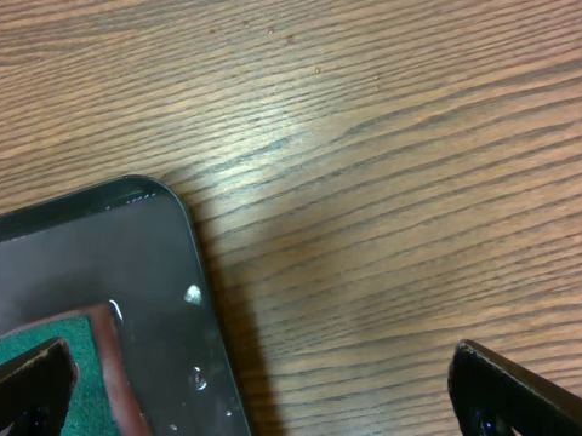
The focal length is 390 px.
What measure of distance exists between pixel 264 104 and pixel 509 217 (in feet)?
0.479

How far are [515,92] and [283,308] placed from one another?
17.1cm

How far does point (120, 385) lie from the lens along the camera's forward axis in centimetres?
20.9

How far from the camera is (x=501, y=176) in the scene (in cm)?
22.0

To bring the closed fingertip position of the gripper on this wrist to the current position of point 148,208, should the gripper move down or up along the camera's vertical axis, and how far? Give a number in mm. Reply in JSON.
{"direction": "up", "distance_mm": 40}

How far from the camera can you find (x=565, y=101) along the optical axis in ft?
0.716

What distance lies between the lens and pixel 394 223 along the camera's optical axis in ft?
0.721

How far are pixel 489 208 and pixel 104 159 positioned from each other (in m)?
0.213

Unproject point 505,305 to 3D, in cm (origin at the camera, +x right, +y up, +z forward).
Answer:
(11.7, -4.8, 22.4)

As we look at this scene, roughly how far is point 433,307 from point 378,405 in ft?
0.209

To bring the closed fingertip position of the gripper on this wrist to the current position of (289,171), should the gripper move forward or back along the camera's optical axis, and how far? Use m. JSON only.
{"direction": "forward", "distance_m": 0.122}

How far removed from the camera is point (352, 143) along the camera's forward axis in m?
0.216

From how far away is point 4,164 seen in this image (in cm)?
21.1

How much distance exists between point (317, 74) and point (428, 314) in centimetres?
14.5

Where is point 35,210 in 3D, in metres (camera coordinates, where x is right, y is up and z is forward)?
(-0.134, 0.004, 0.195)

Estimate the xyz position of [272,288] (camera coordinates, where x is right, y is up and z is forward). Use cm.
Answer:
(-1.1, -4.0, 22.0)

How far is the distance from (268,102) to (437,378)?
18.0 cm

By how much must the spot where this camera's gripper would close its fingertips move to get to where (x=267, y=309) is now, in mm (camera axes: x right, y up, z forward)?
(-6, -17, 126)

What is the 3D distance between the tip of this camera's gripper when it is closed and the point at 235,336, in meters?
0.133

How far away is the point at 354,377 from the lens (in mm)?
225

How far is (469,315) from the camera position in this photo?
22.4 cm

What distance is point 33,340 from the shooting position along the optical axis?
185 mm
